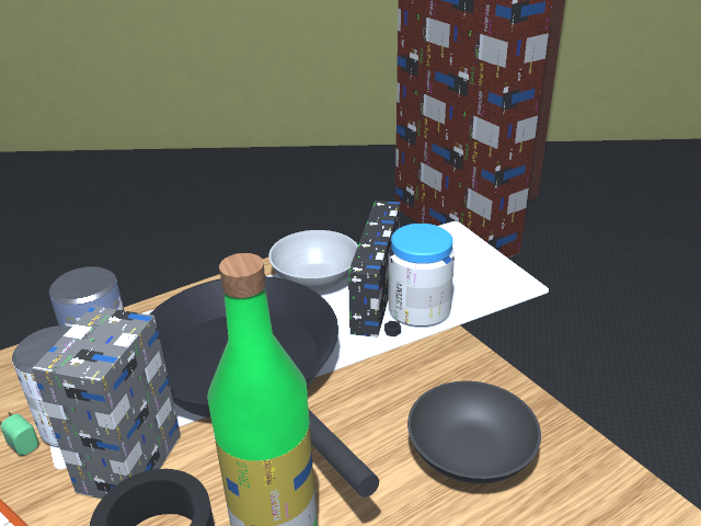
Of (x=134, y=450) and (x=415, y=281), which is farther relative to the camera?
(x=415, y=281)

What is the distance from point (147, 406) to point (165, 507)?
97mm

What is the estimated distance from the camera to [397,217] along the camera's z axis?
3.146 feet

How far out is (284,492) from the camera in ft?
1.807

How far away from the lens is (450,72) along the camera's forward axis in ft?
7.967

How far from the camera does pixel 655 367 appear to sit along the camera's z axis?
2.128 m

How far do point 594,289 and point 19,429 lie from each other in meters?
2.134

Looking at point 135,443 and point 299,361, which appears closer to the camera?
point 135,443

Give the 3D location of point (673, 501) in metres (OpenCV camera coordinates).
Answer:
(0.307, 0.227, 0.665)

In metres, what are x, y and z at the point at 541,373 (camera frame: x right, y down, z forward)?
(0.579, 0.334, 2.118)

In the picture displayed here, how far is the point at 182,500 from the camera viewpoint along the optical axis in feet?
2.127

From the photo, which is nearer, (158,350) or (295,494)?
(295,494)

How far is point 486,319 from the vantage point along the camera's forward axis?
234.7 cm

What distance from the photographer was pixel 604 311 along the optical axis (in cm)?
236.8

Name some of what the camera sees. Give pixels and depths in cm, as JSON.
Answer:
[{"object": "bowl", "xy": [313, 258], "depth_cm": 102.1}, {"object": "box", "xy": [371, 270], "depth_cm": 83.6}, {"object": "bottle", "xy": [260, 410], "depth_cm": 50.4}]

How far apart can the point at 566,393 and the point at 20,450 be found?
1.650 m

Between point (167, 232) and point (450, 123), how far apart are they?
123.6 cm

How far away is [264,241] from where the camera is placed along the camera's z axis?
2.806 meters
